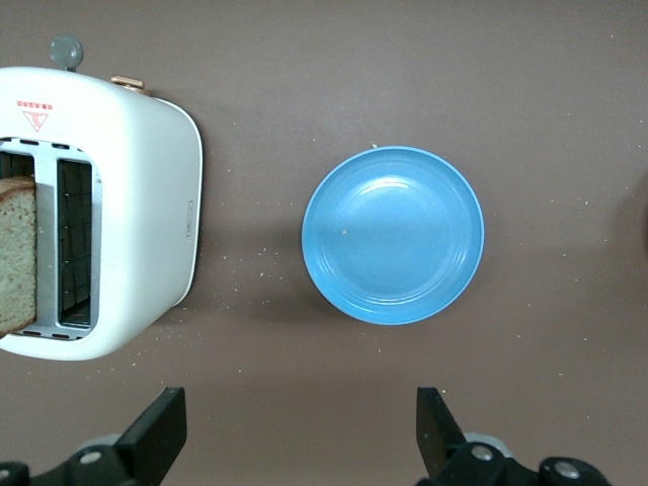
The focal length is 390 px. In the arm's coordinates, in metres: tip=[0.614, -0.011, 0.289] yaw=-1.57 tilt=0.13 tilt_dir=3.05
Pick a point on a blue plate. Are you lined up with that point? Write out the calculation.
Blue plate: pixel (394, 236)
Where the gripper would land: (321, 246)
Gap right in the picture ~ 0.083 m
Gap up in the picture ~ 0.009 m
Picture right, in the arm's axes = (cos(yaw), sin(yaw)) = (cos(-1.57), sin(-1.57)) = (0.001, -1.000)
Picture up, in the arm's axes = (-sin(yaw), cos(yaw)) = (1.000, 0.001)
Move = gap right * picture right + gap up * picture up = 0.083 * (0.001, -1.000) + 0.009 * (1.000, 0.001) = (0.009, -0.083) m
New position = tip + move = (0.614, -0.011) + (0.009, -0.083) = (0.623, -0.094) m
Distance to move = sqrt(0.009**2 + (-0.083)**2) = 0.083 m
Lined up (within 0.02 m)? 0.083 >= 0.02, so no
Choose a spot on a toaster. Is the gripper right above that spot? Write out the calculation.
Toaster: pixel (133, 213)
Where the gripper would land: (321, 246)
Gap right in the picture ~ -0.135 m
Gap up in the picture ~ 0.060 m
Picture right, in the arm's axes = (cos(yaw), sin(yaw)) = (cos(-1.57), sin(-1.57)) = (0.001, -1.000)
Picture up, in the arm's axes = (-sin(yaw), cos(yaw)) = (1.000, 0.001)
Move = gap right * picture right + gap up * picture up = -0.135 * (0.001, -1.000) + 0.060 * (1.000, 0.001) = (0.060, 0.135) m
New position = tip + move = (0.614, -0.011) + (0.060, 0.135) = (0.674, 0.124) m
Distance to move = sqrt(0.060**2 + 0.135**2) = 0.148 m
Lined up (within 0.02 m)? 0.148 >= 0.02, so no
